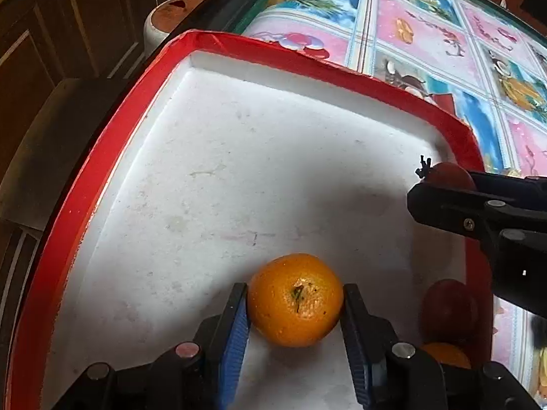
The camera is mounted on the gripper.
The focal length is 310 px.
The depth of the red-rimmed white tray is 16.2 cm.
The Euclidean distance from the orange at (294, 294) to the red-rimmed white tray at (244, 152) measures 8.9 cm.
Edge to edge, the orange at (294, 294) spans 3.4 cm.
